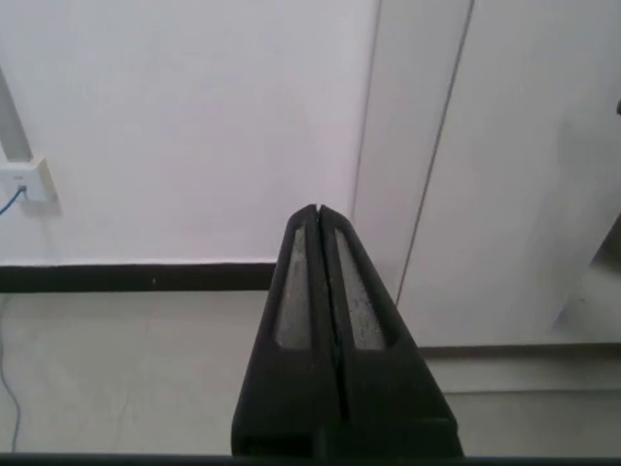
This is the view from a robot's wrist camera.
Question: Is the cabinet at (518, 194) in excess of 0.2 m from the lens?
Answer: yes

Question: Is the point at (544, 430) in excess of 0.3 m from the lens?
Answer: yes

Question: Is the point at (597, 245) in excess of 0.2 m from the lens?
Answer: yes

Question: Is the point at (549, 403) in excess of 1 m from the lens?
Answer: no

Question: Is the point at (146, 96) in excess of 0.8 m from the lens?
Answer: no

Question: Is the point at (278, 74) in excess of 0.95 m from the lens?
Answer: no

